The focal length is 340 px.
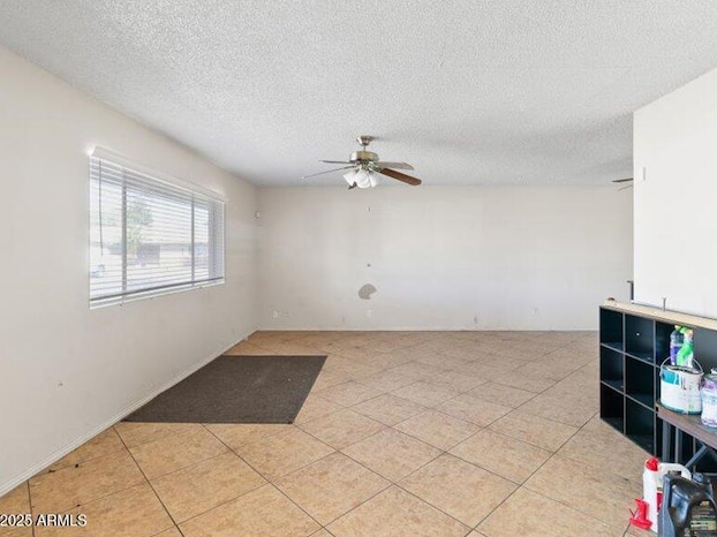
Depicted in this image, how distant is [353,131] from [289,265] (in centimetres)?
348

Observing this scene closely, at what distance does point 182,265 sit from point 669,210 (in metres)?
4.55

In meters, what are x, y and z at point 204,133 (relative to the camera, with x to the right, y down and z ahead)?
(-1.51, -1.33, 3.40)

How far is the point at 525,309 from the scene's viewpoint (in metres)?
6.28

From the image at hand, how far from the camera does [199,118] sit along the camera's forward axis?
3022mm

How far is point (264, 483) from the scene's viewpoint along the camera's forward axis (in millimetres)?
2100

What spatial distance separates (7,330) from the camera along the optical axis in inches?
81.1

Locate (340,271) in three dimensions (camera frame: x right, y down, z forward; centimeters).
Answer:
(-33, 5, 637)

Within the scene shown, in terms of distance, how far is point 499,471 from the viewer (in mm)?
2189

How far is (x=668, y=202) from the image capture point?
2400 mm

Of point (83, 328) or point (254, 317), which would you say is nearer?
point (83, 328)

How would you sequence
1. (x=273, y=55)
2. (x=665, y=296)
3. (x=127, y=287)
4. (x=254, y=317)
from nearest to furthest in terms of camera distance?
(x=273, y=55) → (x=665, y=296) → (x=127, y=287) → (x=254, y=317)

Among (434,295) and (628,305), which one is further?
(434,295)

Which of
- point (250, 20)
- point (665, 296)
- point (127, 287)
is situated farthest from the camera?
point (127, 287)

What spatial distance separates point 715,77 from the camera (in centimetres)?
211

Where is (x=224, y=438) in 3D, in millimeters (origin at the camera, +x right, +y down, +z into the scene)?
(-1021, 1295, 2630)

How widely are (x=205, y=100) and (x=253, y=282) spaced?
3838 millimetres

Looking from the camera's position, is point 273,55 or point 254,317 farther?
point 254,317

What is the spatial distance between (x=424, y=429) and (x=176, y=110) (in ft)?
10.8

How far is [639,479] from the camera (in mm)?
2091

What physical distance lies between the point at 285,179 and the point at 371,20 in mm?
4058

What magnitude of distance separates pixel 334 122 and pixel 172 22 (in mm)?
1551

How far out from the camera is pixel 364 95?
101 inches
